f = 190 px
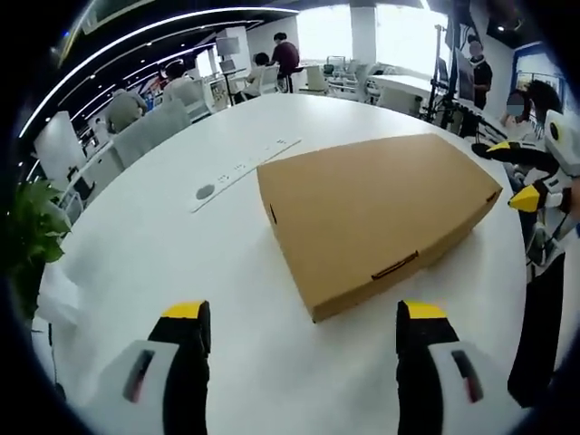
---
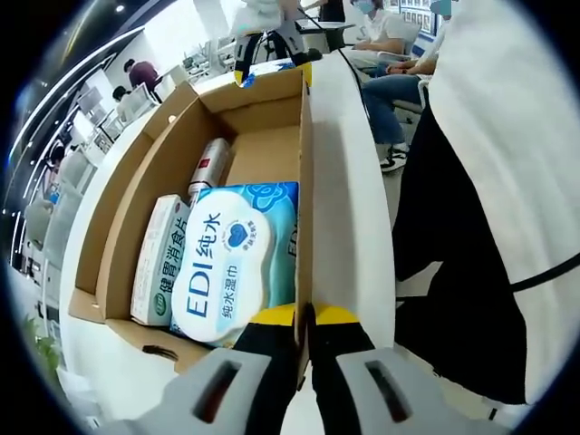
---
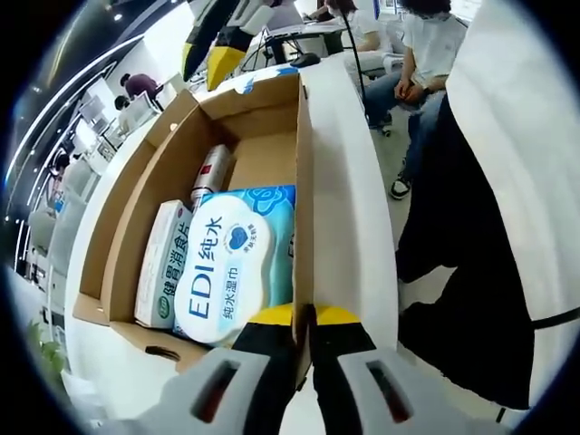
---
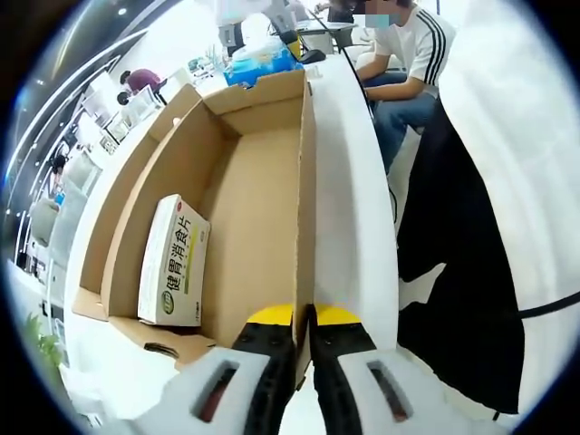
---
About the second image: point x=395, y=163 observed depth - 1.070 m
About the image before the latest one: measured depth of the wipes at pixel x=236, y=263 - 0.119 m
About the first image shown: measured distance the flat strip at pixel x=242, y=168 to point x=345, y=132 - 0.283 m
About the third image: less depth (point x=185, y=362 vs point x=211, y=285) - point x=185, y=362
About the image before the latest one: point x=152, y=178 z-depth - 0.149 m
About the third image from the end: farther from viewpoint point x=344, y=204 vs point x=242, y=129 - point x=242, y=129
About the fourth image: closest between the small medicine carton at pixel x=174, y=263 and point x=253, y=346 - point x=253, y=346
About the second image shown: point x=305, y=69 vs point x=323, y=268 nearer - point x=323, y=268
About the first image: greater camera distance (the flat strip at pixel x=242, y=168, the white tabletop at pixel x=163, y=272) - the flat strip
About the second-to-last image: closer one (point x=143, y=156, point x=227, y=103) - point x=227, y=103
